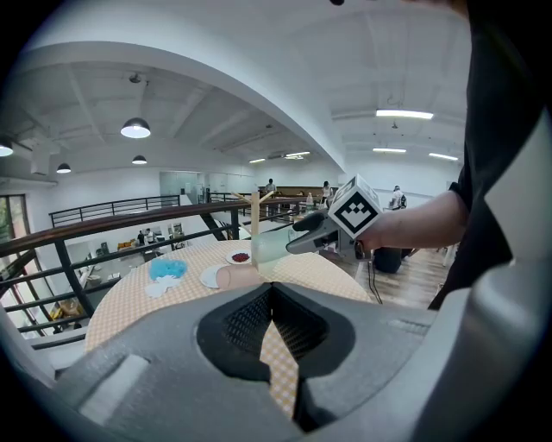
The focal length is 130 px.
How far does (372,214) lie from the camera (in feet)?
0.58

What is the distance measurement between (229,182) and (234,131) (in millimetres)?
2515

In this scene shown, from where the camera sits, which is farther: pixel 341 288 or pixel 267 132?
pixel 267 132

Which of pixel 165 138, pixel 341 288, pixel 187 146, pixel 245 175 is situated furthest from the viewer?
pixel 245 175

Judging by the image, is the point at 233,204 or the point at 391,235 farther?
the point at 233,204

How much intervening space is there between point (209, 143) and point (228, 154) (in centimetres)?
116.4

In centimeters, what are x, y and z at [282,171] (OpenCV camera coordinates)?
(51.5, -241.0, 634.4)

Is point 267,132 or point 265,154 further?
point 265,154

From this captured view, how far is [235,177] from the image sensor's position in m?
6.43

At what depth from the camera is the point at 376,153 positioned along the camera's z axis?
180.21 inches

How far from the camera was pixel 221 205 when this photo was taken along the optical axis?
3.555ft

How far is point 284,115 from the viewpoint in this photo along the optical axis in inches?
59.55

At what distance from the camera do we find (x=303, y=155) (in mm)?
5850

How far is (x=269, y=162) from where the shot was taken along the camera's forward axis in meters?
6.50

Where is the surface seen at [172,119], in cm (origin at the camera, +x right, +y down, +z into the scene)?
(-336.2, -337.8, 312.0)

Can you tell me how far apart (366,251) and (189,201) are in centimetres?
576.4

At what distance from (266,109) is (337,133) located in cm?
379.3

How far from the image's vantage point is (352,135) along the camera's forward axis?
4.01 meters

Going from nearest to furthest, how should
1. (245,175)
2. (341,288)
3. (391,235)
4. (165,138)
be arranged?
1. (391,235)
2. (341,288)
3. (165,138)
4. (245,175)

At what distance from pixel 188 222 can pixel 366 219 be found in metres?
5.25

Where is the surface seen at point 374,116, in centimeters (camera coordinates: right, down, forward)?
(281.0, -280.4, 246.6)

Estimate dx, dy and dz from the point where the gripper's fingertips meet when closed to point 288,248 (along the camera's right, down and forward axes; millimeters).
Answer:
(27, 9, 164)

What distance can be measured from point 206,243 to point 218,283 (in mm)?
585

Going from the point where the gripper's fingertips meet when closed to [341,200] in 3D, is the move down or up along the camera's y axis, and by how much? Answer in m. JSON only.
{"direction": "up", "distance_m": 0.082}

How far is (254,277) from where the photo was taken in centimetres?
34.5

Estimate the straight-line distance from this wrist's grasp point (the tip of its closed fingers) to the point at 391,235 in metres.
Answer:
0.21

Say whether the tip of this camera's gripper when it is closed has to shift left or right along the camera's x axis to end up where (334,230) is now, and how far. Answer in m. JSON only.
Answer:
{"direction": "right", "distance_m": 0.101}
